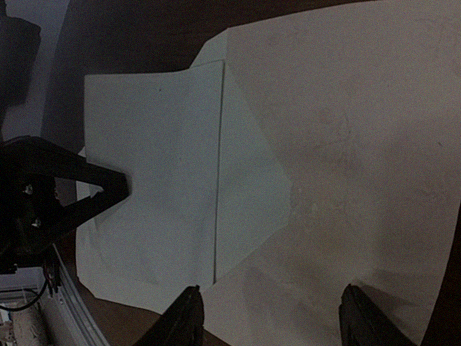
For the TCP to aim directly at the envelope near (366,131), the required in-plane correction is 3.2 cm to the right and 5.3 cm up.
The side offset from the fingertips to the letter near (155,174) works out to 6.6 cm to the left.
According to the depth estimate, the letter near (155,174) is 16.0 cm from the camera.
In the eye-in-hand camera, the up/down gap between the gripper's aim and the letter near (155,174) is 0.8 cm up.
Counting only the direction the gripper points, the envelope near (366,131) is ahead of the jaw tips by 2.8 cm.
